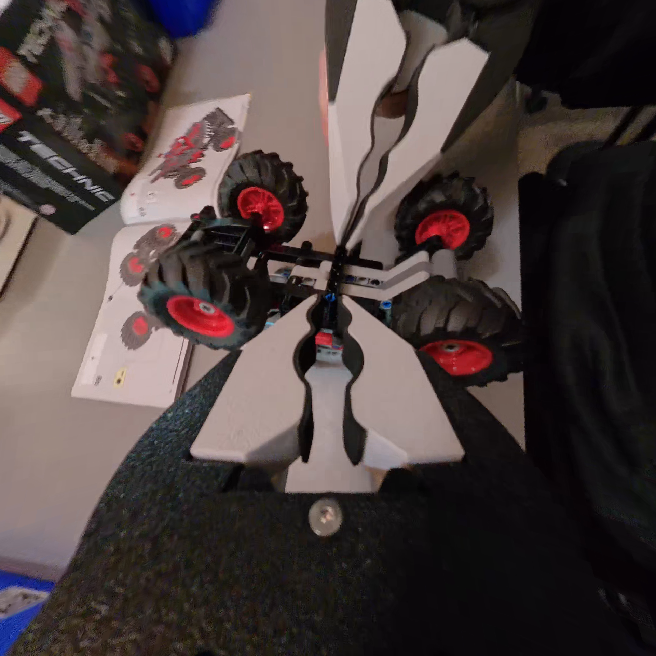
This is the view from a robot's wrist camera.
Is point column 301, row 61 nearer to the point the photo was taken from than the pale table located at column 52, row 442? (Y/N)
N
